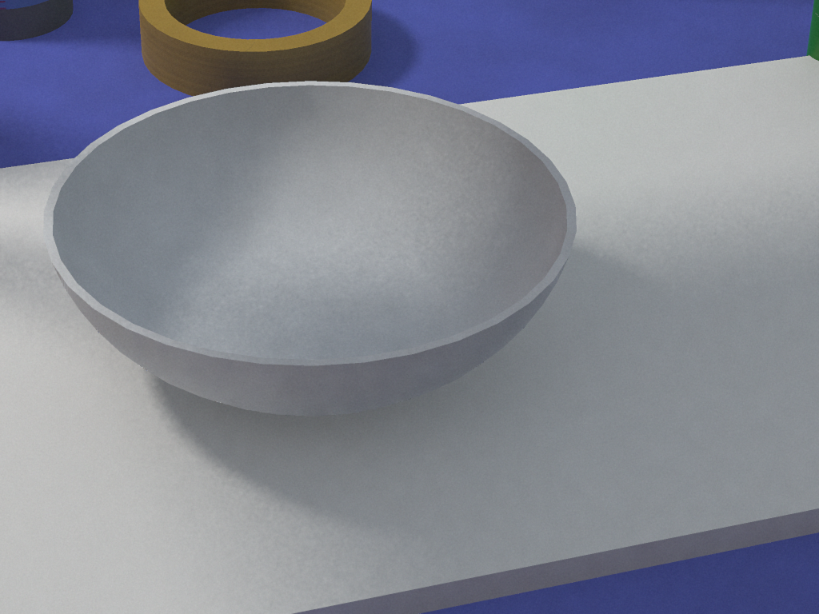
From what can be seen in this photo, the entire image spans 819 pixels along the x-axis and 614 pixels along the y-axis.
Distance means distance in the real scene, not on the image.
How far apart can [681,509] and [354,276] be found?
0.155 meters

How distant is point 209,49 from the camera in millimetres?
842

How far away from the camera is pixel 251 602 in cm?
59.6

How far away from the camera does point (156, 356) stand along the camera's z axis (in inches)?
24.49

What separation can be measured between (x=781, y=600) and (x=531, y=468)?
0.283 feet

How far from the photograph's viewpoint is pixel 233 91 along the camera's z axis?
0.739 m

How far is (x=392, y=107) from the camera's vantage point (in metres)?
0.742

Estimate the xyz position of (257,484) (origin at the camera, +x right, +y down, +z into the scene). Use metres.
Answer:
(-0.046, 0.054, 0.639)

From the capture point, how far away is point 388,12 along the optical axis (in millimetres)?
923

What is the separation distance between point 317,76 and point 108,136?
0.161 meters

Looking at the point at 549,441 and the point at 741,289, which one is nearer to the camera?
the point at 549,441

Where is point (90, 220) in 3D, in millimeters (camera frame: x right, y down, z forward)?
(-106, -29, 698)

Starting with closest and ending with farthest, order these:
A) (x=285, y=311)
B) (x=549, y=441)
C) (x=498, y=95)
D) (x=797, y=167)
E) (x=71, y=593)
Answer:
(x=71, y=593)
(x=549, y=441)
(x=285, y=311)
(x=797, y=167)
(x=498, y=95)

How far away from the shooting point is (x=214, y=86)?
85.1cm

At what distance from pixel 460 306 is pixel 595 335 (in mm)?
46

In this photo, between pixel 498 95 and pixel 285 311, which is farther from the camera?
pixel 498 95

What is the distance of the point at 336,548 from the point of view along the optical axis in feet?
2.020

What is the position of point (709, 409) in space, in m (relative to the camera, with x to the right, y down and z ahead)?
(0.096, 0.033, 0.674)

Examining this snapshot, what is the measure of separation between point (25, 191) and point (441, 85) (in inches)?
7.35

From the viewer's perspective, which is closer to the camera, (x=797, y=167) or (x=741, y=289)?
(x=741, y=289)

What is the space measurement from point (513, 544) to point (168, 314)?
0.154m

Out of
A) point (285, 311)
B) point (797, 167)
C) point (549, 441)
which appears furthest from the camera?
point (797, 167)

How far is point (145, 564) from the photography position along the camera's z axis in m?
0.609
